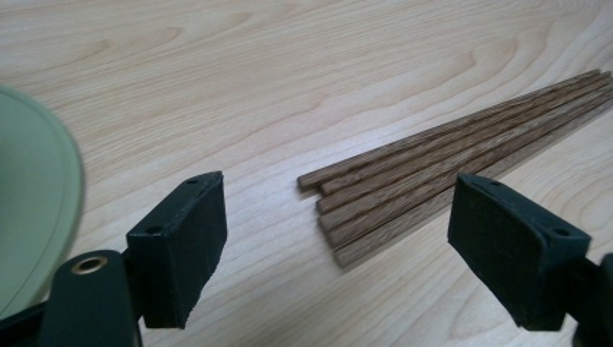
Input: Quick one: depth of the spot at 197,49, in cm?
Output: 19.2 centimetres
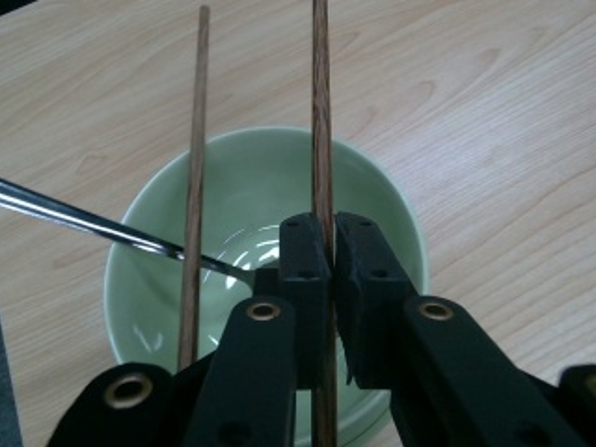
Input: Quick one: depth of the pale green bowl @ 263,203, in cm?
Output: 20.0 centimetres
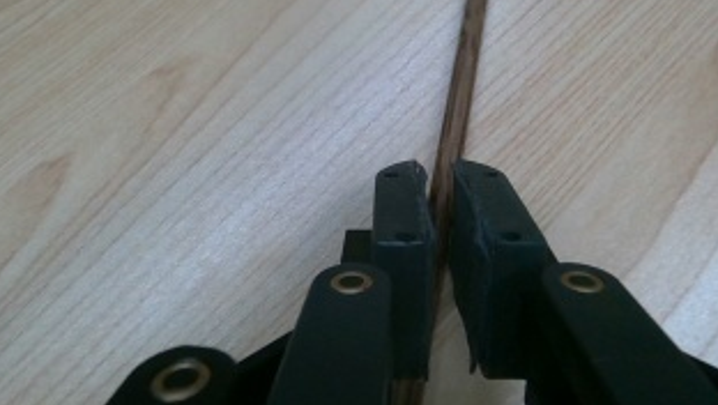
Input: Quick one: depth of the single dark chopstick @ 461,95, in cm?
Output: 11.9 centimetres
